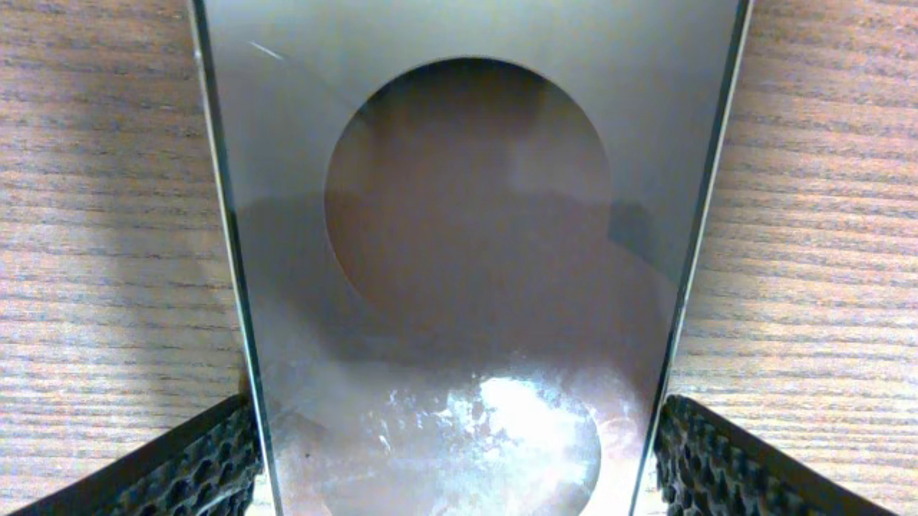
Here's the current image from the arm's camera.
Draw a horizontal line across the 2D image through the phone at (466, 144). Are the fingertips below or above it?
below

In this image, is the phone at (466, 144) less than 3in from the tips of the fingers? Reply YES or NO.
YES

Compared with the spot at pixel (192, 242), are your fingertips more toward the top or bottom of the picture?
bottom

